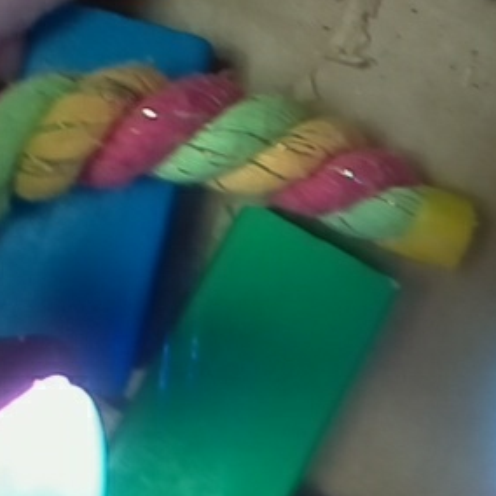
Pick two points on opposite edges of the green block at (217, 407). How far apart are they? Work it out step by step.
Actual span ≈ 3.1 cm
Edges: (153, 372), (310, 459)
Span in the image = √((310 - 153)² + (459 - 372)²) = 179 px
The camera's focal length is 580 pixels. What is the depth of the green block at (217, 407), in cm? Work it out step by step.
Depth = focal length × actual span / span in the image = 580 × 3.1 / 179 = 10.0 cm
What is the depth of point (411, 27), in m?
0.122
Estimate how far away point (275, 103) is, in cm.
9.8
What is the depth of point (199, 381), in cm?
9.8
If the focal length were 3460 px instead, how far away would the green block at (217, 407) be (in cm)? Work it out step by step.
Depth = focal length × actual span / span in the image = 3460 × 3.1 / 179 = 59.9 cm
